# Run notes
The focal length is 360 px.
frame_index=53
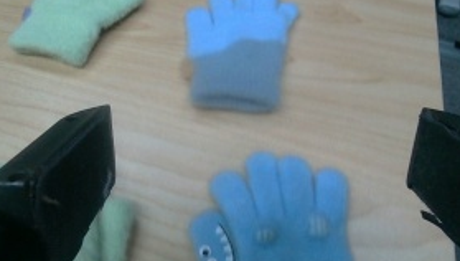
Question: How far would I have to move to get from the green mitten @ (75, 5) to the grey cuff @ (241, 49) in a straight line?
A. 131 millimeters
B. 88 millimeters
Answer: A

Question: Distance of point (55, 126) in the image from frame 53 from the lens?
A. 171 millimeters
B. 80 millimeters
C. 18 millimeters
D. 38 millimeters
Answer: B

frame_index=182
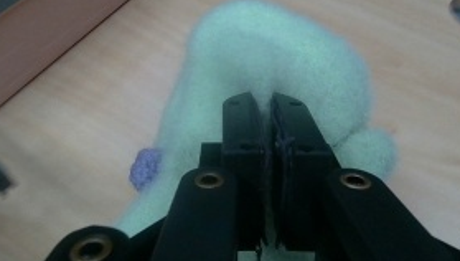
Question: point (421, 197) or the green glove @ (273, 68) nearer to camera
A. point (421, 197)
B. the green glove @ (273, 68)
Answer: B

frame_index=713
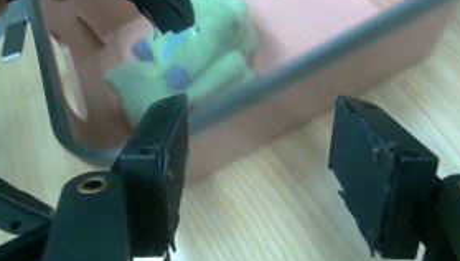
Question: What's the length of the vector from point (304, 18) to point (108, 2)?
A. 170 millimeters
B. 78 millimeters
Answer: A

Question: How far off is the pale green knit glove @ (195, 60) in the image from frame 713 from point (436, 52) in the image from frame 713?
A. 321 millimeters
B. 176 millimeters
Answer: B

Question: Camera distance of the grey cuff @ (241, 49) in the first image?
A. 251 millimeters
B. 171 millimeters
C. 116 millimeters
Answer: A

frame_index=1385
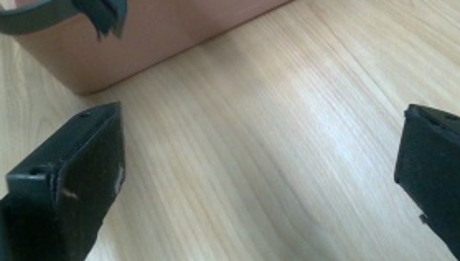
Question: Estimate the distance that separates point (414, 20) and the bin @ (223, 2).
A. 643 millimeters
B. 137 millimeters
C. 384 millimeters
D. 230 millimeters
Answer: B

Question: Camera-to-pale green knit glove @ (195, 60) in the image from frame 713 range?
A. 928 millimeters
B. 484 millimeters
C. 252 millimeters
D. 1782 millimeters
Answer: C

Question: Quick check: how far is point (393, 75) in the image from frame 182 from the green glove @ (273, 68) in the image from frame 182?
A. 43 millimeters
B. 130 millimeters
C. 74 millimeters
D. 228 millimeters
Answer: D

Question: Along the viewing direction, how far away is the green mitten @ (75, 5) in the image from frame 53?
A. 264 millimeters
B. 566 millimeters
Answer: A

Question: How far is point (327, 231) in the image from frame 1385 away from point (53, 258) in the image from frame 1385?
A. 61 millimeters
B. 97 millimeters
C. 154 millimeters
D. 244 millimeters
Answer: C

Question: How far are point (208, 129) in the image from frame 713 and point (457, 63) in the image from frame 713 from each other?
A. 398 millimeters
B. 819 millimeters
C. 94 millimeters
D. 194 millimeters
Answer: D

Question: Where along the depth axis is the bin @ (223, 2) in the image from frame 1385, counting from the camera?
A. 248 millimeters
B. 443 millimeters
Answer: A

